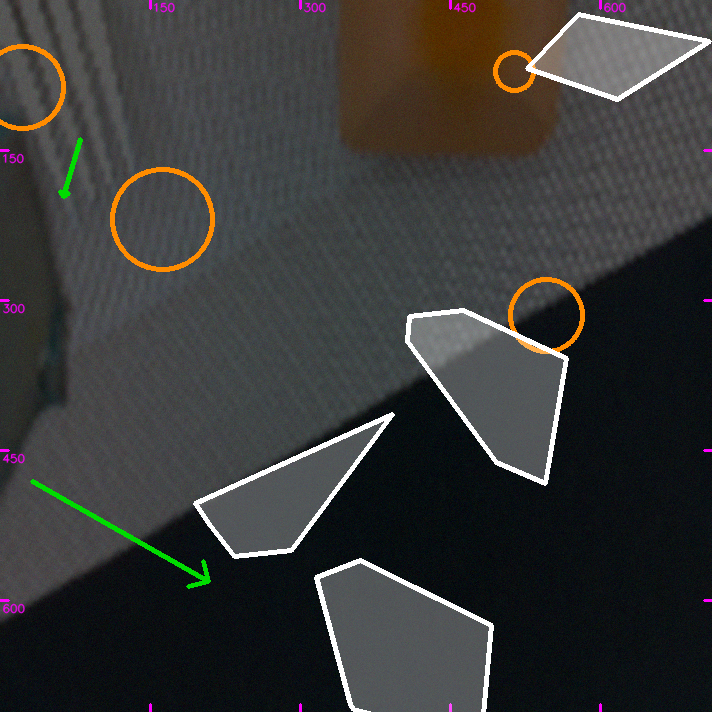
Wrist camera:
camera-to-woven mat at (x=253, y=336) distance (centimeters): 17.0
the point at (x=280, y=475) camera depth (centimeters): 18.7
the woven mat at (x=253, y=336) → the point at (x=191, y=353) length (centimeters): 1.6
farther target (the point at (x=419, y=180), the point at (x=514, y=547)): point at (x=514, y=547)
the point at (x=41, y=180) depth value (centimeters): 16.6
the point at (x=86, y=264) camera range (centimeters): 17.3
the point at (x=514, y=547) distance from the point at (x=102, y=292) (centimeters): 12.1
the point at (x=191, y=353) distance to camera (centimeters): 17.3
